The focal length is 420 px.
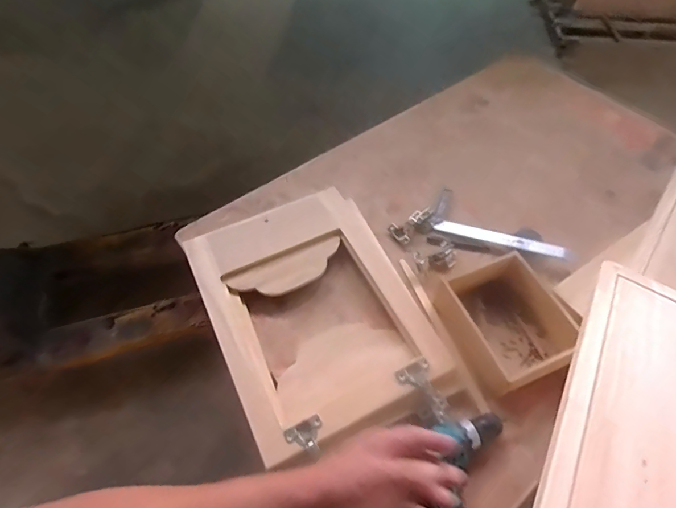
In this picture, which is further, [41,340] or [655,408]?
[41,340]

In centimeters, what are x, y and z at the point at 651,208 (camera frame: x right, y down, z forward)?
(71.7, -10.5, 96.6)

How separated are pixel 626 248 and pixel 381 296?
0.514 m

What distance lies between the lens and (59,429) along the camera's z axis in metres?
1.442

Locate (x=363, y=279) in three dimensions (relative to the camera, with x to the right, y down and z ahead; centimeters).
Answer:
(5.2, 5.3, 87.3)

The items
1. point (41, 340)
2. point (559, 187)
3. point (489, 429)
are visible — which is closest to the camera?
point (489, 429)

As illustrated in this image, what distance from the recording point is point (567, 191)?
1.019m

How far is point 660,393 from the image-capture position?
0.513 meters

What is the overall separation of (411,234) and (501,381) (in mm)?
382

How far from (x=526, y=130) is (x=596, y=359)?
78.4 cm

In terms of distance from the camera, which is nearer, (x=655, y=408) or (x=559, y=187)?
(x=655, y=408)

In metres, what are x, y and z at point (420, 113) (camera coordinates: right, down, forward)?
(0.229, -0.392, 1.176)

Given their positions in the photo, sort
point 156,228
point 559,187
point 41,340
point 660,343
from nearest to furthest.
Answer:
point 660,343, point 559,187, point 41,340, point 156,228

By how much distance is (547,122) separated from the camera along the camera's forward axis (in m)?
1.161

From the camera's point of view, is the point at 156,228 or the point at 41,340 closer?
the point at 41,340

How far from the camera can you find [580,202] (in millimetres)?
998

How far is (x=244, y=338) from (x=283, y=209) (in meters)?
0.301

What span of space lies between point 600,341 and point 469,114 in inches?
31.21

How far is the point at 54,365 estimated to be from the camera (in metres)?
1.455

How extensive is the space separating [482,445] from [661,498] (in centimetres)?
25.7

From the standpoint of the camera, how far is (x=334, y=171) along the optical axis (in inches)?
41.15

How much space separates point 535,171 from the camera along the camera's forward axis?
3.464ft

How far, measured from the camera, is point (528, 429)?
2.120 ft
